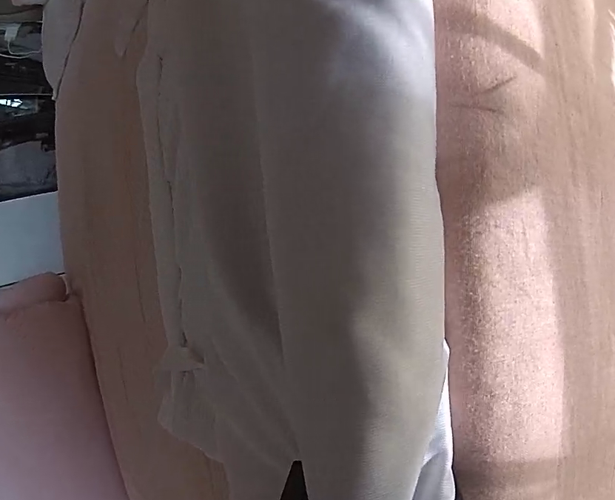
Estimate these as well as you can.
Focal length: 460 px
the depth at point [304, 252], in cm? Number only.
8.3
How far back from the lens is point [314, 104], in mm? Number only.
80
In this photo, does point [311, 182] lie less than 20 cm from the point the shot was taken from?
Yes.
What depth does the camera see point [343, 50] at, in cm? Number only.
7.8
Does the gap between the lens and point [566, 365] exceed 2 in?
Yes.
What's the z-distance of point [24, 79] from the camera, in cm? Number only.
188.1
